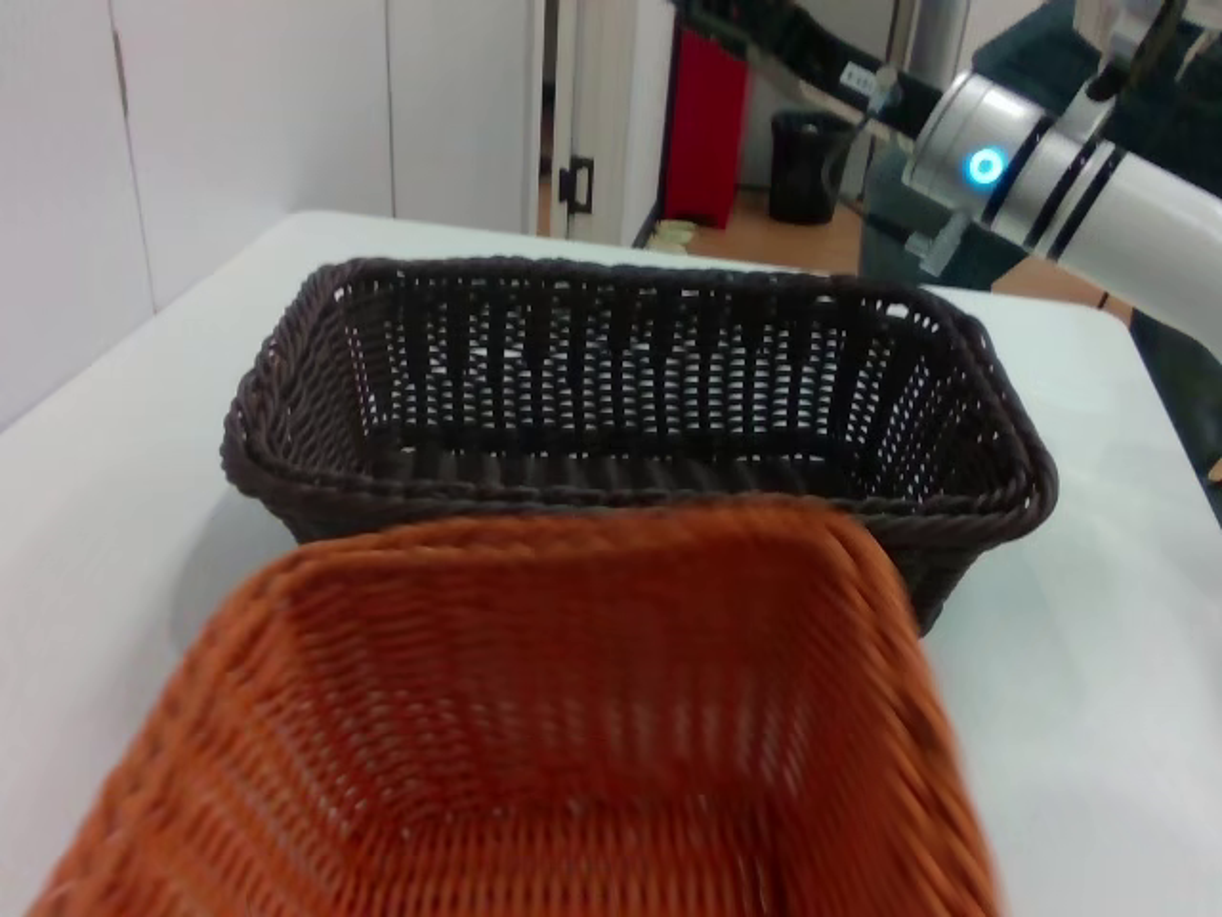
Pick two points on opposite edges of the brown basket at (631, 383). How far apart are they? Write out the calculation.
Actual size ~ 28.8 cm
Opposite edges: (254, 362), (1057, 478)
Size in the image = sqrt((1057 - 254)**2 + (478 - 362)**2) = 811 px
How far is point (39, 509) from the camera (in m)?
0.519
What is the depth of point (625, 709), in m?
0.361
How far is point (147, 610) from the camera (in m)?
0.464
